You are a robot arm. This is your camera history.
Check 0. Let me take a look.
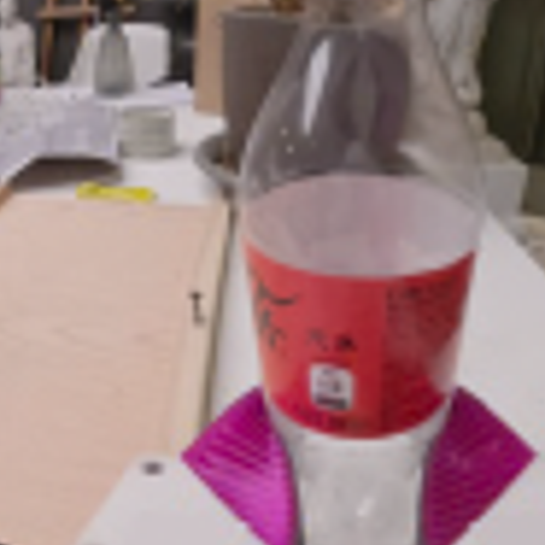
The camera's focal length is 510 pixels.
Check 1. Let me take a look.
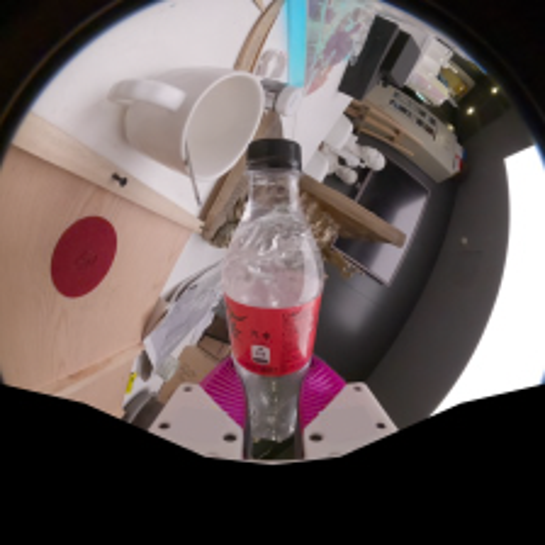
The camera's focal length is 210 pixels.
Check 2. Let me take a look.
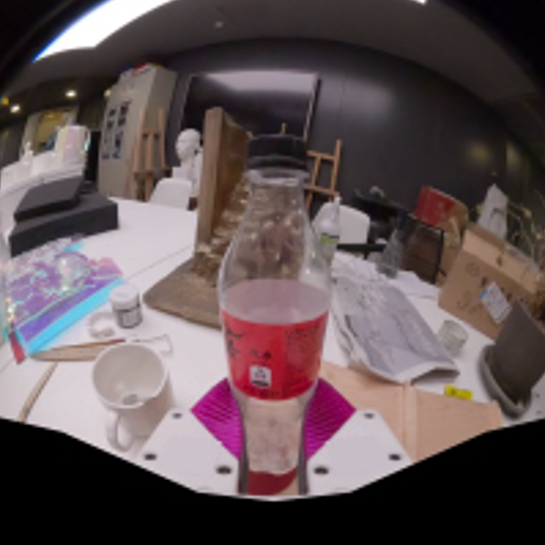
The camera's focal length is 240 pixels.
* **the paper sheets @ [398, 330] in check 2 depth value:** 472 millimeters.
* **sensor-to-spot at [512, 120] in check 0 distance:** 2908 millimeters.
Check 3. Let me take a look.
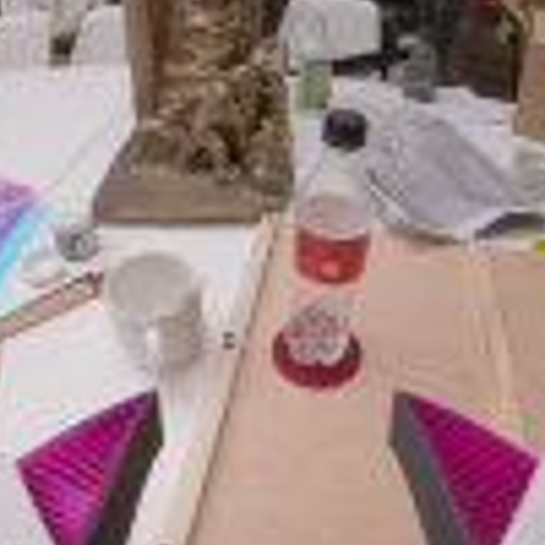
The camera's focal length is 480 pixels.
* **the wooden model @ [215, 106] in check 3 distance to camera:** 585 millimeters.
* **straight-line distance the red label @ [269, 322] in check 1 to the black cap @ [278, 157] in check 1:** 72 millimeters.
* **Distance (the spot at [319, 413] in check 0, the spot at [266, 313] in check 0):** 24 millimeters.
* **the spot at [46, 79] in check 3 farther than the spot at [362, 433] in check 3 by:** 696 millimeters.
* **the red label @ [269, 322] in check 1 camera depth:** 89 millimeters.
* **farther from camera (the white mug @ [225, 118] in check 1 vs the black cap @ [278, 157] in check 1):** The white mug.
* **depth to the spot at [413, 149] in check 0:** 81 millimeters.
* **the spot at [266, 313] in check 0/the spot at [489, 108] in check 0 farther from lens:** The spot at [489, 108] in check 0.
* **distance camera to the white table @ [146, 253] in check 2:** 626 millimeters.
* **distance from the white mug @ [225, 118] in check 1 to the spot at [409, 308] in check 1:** 2947 millimeters.
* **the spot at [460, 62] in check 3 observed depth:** 2097 millimeters.
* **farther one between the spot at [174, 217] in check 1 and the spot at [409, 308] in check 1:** The spot at [409, 308] in check 1.
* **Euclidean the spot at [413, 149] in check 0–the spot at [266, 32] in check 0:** 418 millimeters.
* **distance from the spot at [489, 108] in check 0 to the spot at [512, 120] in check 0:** 207 millimeters.
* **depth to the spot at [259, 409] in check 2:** 105 millimeters.
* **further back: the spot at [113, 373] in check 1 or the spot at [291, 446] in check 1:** The spot at [291, 446] in check 1.
